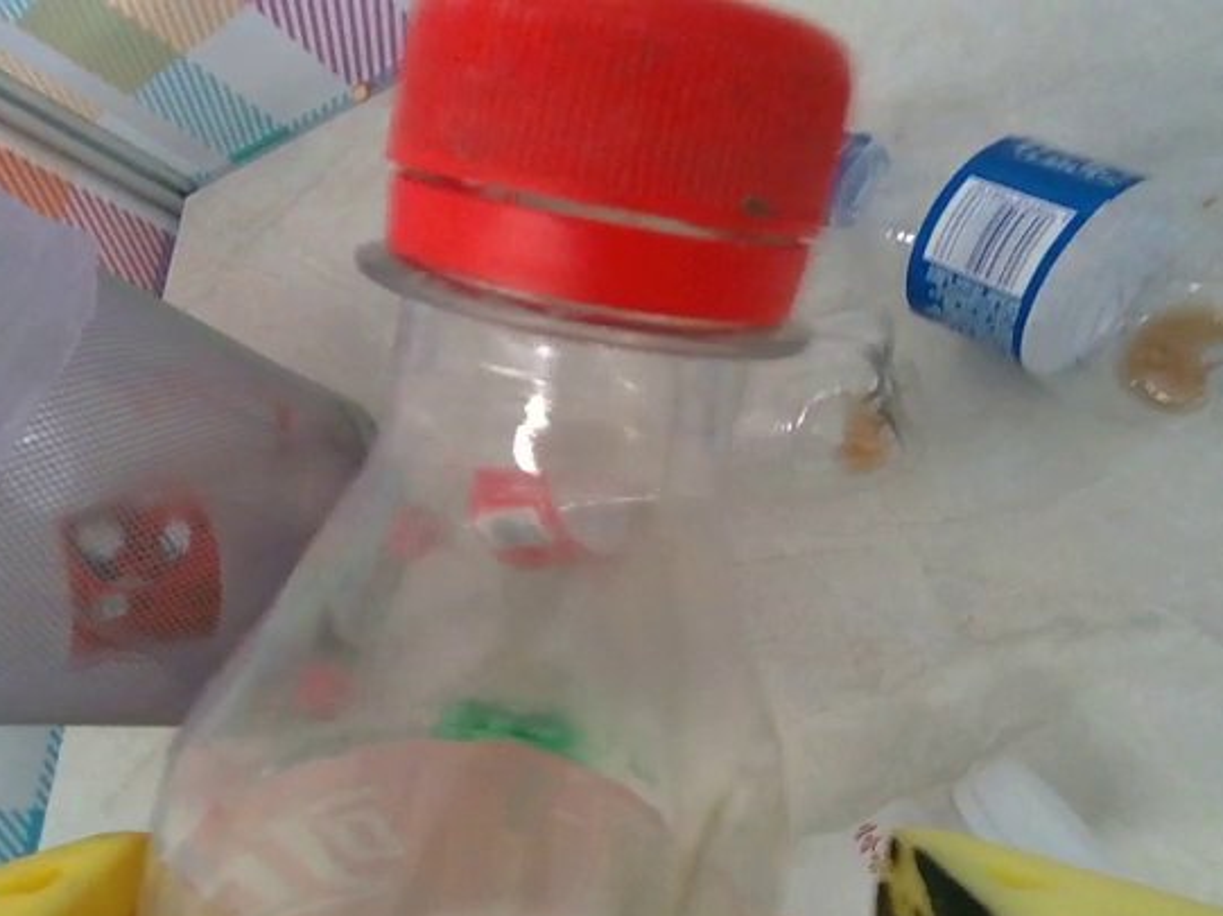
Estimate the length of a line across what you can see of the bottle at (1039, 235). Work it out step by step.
True span ~ 6.3 cm
Endpoints: (1025, 369), (1050, 144)
Span in the image = sqrt((1050 - 1025)**2 + (369 - 144)**2) = 226 px
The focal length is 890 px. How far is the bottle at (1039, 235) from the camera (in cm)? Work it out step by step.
Distance from the camera = focal length * true span / span in the image = 890 * 6.3 / 226 = 24.8 cm
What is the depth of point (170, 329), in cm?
38.9
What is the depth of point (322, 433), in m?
0.460
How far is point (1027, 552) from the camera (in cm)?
27.5
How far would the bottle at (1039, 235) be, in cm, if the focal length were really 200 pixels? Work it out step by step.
Distance from the camera = focal length * true span / span in the image = 200 * 6.3 / 226 = 5.6 cm
